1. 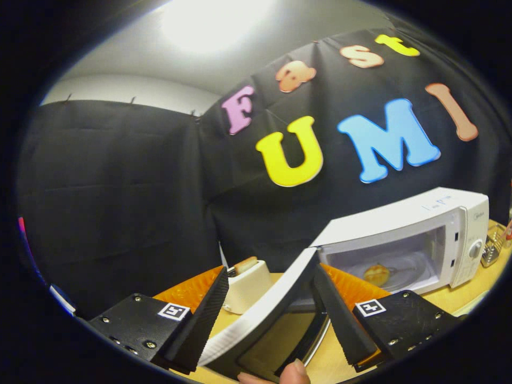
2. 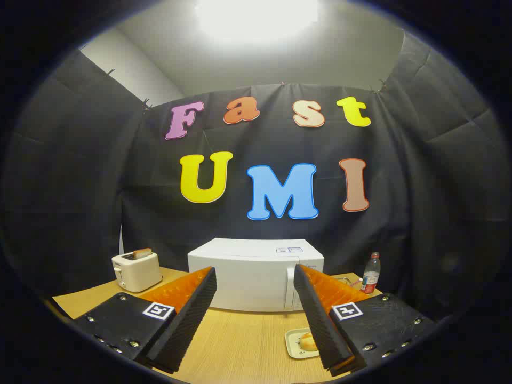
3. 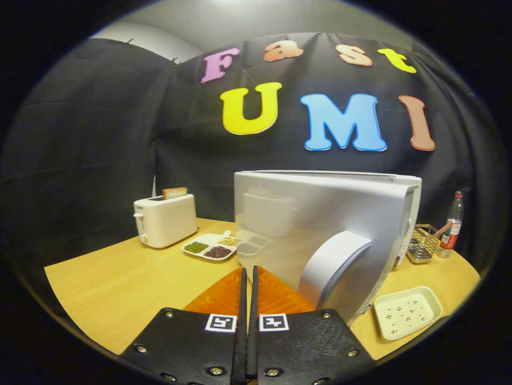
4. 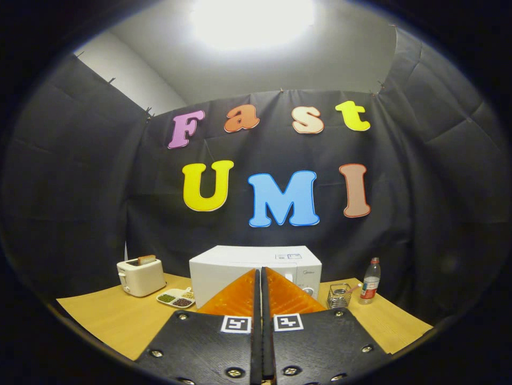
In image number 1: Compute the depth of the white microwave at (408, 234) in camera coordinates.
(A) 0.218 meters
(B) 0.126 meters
(A)

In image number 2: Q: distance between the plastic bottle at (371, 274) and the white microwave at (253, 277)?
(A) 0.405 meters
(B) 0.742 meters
(A)

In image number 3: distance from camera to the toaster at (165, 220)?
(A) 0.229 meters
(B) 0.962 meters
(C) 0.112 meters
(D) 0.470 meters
(D)

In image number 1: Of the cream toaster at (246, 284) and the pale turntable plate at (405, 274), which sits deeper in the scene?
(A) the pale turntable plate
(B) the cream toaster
(B)

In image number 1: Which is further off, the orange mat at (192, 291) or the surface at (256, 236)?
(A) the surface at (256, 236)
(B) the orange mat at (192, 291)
(A)

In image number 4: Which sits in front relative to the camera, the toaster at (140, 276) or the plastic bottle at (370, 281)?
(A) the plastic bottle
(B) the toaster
(A)

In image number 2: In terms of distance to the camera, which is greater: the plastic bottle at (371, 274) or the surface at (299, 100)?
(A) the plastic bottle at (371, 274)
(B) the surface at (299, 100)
(B)

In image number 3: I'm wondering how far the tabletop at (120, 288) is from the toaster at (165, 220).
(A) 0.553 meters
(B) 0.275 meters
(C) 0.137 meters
(B)

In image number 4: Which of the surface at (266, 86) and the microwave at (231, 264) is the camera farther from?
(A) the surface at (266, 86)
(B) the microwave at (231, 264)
(A)

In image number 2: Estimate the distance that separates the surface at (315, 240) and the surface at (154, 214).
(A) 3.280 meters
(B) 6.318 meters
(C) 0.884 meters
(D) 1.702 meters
(C)

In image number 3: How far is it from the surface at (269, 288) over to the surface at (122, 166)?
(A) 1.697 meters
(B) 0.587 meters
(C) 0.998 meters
(C)

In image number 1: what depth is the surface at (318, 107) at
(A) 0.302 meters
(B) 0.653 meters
(B)

